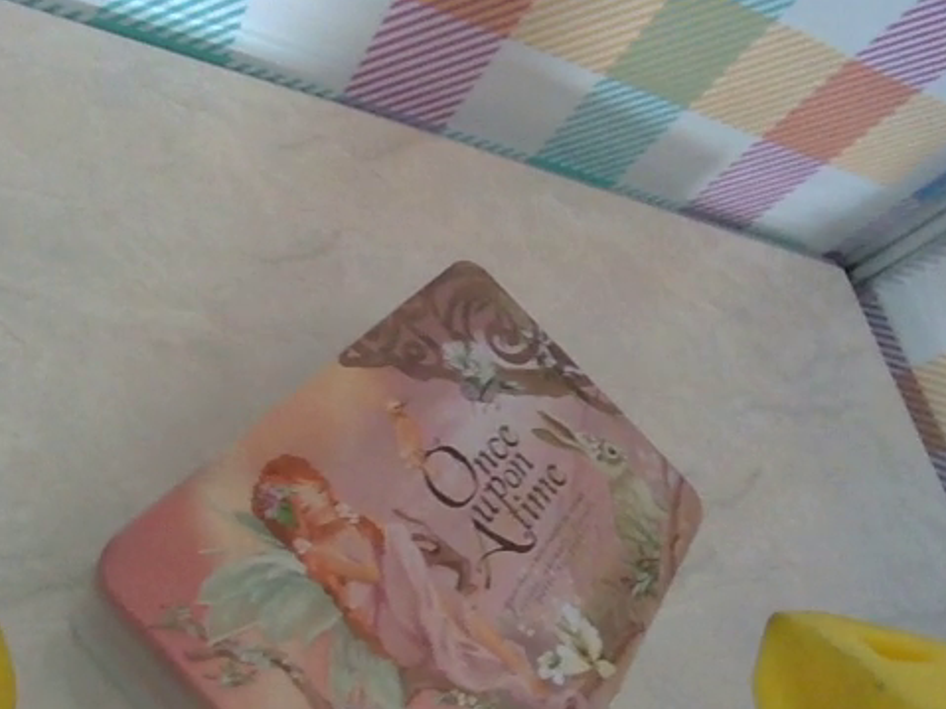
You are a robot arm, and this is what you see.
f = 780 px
Operator: Should the hand be moved left or right to match up with the pink illustrated tin at (x=409, y=559)?
Robot: For alignment with the pink illustrated tin at (x=409, y=559), the direction of travel is right.
Operator: Along the approach direction, how far is the pink illustrated tin at (x=409, y=559) past the fingertips in cm? No need to be exact.
Robot: Along where the gripper points, the separation between its tips and the pink illustrated tin at (x=409, y=559) is 17 cm.
